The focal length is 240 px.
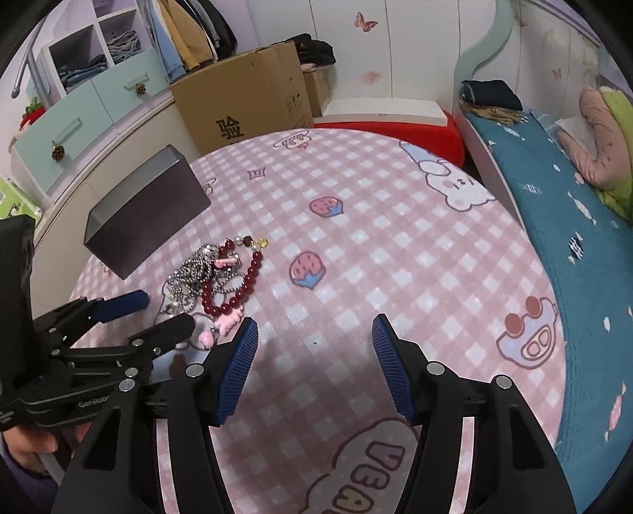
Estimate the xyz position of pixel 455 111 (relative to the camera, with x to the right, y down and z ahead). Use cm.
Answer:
(83.1, -88.5, 103.7)

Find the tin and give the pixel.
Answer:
[146,218]

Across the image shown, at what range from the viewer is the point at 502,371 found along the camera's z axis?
106 millimetres

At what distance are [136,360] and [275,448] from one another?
92 mm

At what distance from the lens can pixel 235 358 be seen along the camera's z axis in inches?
3.44

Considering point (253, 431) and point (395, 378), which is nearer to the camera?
point (395, 378)

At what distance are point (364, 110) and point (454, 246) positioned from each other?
1.21 m

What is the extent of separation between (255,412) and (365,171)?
0.766ft

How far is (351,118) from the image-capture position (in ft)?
3.50

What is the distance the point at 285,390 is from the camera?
133 millimetres

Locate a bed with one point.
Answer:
(574, 222)

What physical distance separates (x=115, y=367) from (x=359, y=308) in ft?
0.49

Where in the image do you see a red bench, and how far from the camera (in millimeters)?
[396,127], 1000 millimeters

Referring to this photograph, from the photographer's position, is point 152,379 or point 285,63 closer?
point 152,379

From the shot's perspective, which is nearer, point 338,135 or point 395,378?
point 395,378

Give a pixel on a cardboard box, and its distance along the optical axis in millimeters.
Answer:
(245, 99), 695 millimeters

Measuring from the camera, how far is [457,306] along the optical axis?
140 mm

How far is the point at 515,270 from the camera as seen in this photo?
5.55 inches

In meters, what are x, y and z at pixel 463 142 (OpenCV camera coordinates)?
(0.803, -0.640, 0.996)

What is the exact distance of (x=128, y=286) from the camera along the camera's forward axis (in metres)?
0.21

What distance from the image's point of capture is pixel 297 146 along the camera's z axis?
29.4cm

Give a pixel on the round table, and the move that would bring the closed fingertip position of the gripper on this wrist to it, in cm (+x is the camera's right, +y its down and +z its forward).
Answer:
(396, 257), offset (6.0, -4.1, 4.2)
